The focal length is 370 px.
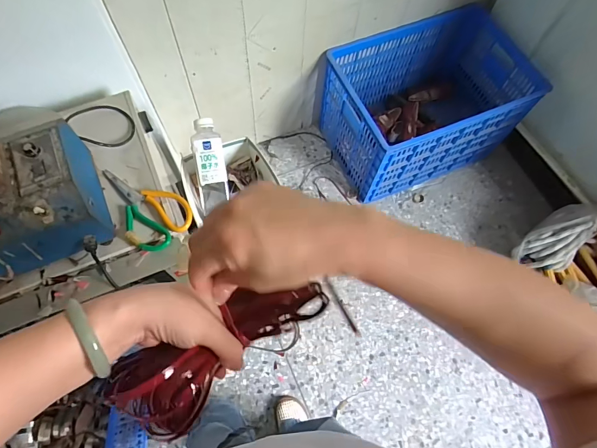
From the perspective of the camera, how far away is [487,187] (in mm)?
1592

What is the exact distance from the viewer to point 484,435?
127.8 cm

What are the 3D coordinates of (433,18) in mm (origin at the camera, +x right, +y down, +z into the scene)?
(517, -790, 1453)

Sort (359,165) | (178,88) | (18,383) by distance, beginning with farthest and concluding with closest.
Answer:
1. (359,165)
2. (178,88)
3. (18,383)

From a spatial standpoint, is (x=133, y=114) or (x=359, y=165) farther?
(x=359, y=165)

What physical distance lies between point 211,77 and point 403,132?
84.2cm

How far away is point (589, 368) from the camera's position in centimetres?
23.6

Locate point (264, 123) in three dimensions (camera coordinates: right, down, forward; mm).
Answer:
(-146, -426, 1579)

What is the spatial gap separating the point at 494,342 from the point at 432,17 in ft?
5.03

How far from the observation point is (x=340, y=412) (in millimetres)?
1269

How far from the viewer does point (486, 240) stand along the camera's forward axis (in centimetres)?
150.7

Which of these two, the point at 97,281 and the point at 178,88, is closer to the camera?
the point at 97,281

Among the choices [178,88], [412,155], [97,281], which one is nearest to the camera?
[97,281]

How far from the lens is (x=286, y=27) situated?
46.25 inches

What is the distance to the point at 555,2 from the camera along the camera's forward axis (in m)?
1.30

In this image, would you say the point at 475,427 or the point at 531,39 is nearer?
the point at 475,427

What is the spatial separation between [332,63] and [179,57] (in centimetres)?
54.9

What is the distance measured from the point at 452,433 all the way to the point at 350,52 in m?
1.42

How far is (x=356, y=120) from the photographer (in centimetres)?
131.0

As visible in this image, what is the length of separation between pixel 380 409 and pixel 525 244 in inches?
30.49

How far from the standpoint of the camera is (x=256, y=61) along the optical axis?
1250 millimetres

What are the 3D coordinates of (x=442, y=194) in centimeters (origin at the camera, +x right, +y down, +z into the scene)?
(60.4, -12.4, 158.3)

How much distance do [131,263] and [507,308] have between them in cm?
54.2
